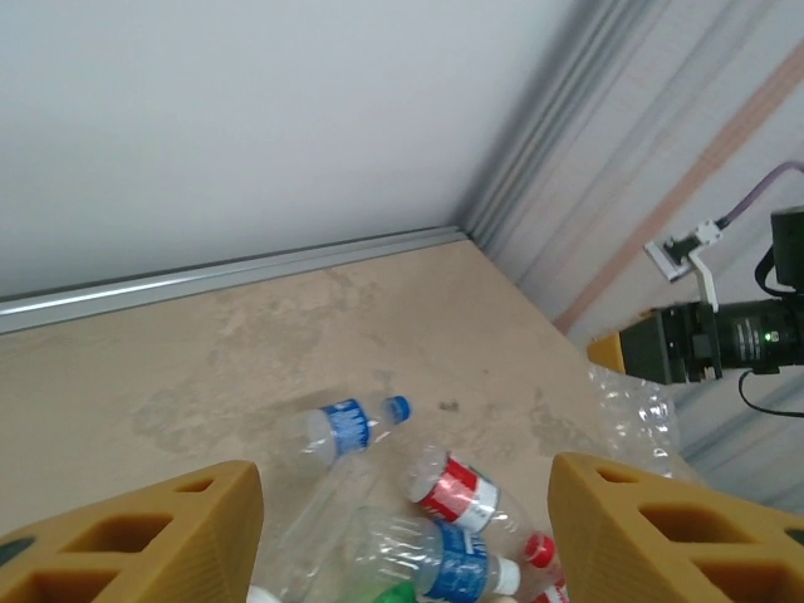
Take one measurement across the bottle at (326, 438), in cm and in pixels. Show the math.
Real size ≈ 14.8 cm
Endpoints: (281, 451), (408, 416)
Apparent size = √((408 - 281)² + (451 - 416)²) = 132 px
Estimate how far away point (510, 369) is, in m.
0.73
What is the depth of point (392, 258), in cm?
81.7
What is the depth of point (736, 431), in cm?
74.5
